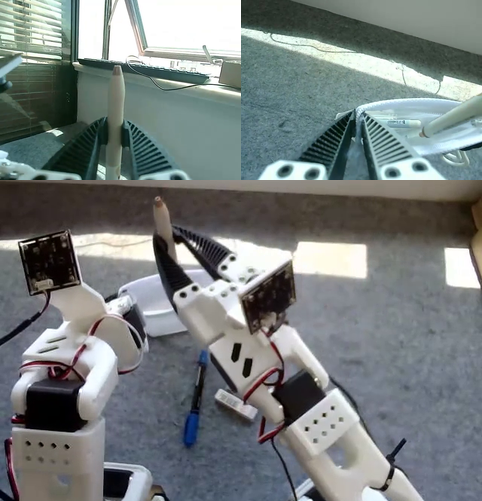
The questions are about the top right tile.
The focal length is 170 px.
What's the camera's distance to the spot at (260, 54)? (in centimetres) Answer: About 34.9 centimetres from the camera.
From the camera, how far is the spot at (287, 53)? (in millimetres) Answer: Maybe 363 millimetres.
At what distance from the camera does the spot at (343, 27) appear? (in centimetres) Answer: It's roughly 43.5 centimetres from the lens.
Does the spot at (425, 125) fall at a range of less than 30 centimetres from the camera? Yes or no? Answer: yes
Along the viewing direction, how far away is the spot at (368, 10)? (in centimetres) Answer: Roughly 43.2 centimetres from the viewpoint.
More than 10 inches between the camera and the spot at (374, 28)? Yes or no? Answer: yes
